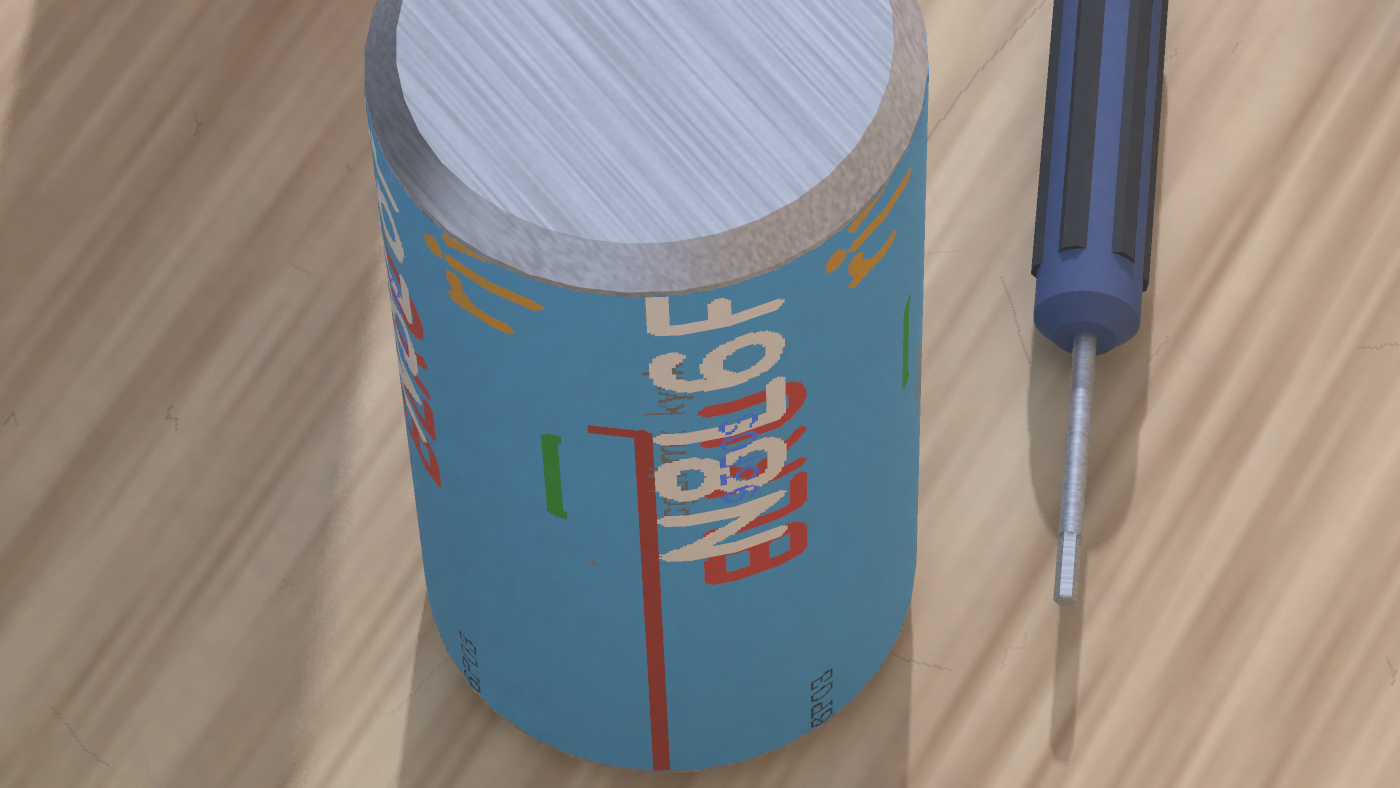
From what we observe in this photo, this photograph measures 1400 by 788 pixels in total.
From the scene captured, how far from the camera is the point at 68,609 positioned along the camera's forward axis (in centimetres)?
72.8

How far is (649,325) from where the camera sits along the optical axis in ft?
2.026

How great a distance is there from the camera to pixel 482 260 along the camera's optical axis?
0.616 m

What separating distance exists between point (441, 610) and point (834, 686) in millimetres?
53

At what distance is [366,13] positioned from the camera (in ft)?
2.562

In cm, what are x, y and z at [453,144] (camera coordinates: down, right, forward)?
(-2.9, -2.8, 61.9)

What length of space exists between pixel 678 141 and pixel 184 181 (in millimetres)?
164

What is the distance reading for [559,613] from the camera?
2.223ft

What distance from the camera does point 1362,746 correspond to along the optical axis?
0.713 metres

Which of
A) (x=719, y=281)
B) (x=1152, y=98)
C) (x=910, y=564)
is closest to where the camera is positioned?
(x=719, y=281)

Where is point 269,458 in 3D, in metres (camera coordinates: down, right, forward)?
(0.009, -0.059, 0.740)

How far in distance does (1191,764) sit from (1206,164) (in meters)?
0.097

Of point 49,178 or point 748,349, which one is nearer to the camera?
point 748,349

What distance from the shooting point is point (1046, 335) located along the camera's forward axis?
0.741 m

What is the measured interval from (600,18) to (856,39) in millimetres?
30

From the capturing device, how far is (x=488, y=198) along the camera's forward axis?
0.614 meters
